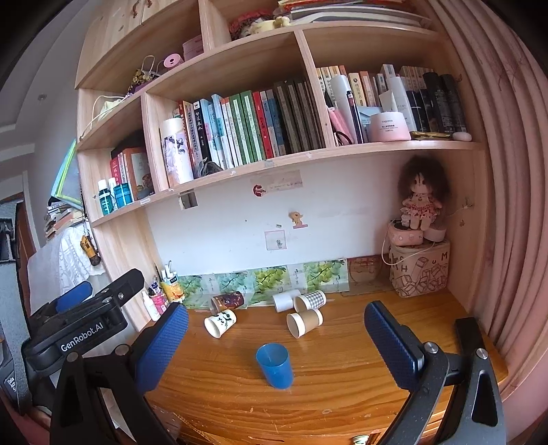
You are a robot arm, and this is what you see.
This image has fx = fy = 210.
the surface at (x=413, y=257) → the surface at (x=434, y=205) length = 17 cm
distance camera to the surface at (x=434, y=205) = 49 cm
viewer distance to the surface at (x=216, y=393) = 39 cm
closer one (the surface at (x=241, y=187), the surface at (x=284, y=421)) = The surface at (x=284, y=421)
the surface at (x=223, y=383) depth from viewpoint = 42 cm
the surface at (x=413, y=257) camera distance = 53 cm
